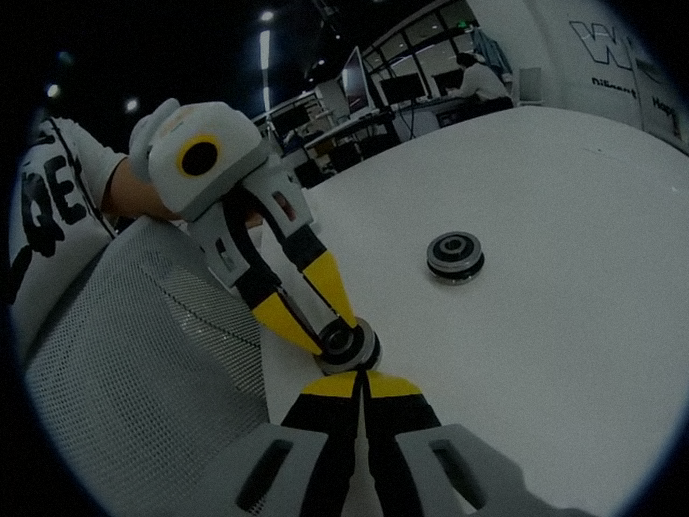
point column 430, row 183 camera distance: 299 mm
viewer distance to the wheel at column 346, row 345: 128 mm
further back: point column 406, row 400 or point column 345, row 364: point column 345, row 364
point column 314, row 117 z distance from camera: 3258 mm
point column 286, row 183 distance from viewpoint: 139 mm
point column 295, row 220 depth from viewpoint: 136 mm
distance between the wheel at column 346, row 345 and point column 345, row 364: 12 mm
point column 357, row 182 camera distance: 433 mm
